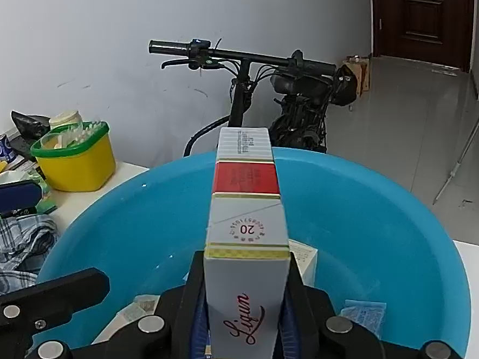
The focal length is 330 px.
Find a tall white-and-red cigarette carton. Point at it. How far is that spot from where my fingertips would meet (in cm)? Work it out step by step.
Where the fingertips would meet: at (242, 267), depth ~ 12.9 cm
Tall white-and-red cigarette carton: at (245, 242), depth ~ 8.6 cm
Forward = object depth - fingertip depth = 8.6 - 12.9 = -4.3 cm
Right of the fingertips ~ 0.0 cm
Down from the fingertips ~ -1.9 cm
Distance = sqrt(forward**2 + right**2 + down**2) = sqrt((-4.3)**2 + 0.0**2 + (-1.9)**2) = 4.7 cm
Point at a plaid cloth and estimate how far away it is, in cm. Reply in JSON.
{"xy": [23, 242], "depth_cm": 37.4}
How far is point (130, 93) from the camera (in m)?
0.995
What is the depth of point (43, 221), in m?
0.419
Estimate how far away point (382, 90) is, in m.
2.792
